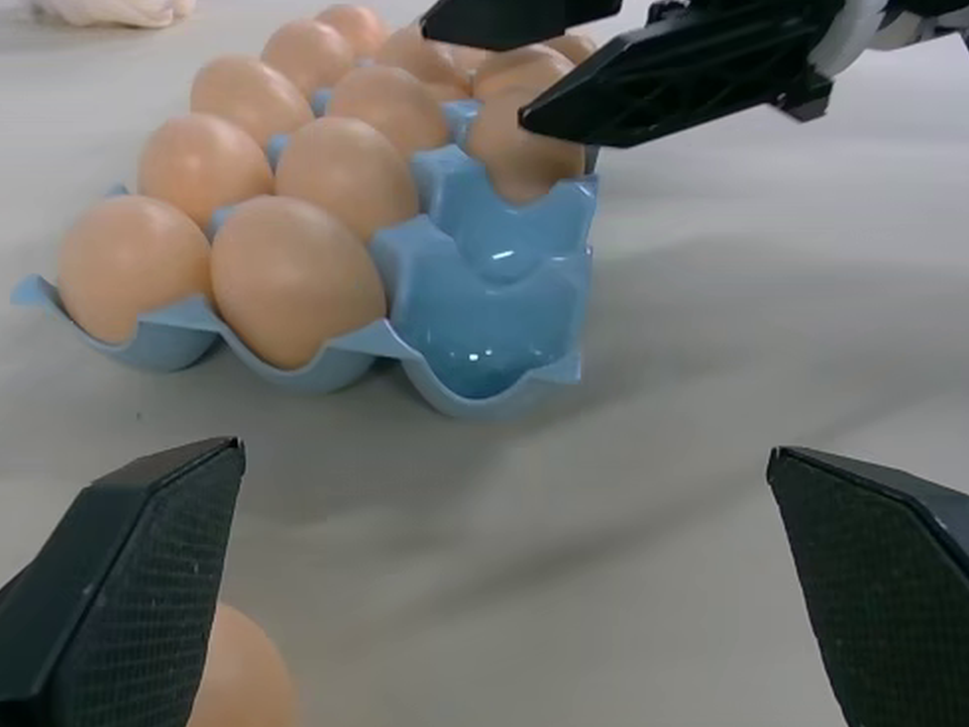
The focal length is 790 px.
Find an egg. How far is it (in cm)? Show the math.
Position in the image: (298, 286)
Edge pixels: (222, 316), (353, 234)
Apparent size = sqrt((353 - 222)**2 + (316 - 234)**2) = 155 px
Physical size ~ 3.7 cm
Depth = focal length * physical size / apparent size = 790 * 3.7 / 155 = 18.9 cm
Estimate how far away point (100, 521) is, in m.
0.071
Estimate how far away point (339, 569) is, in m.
0.168
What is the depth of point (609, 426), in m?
0.205
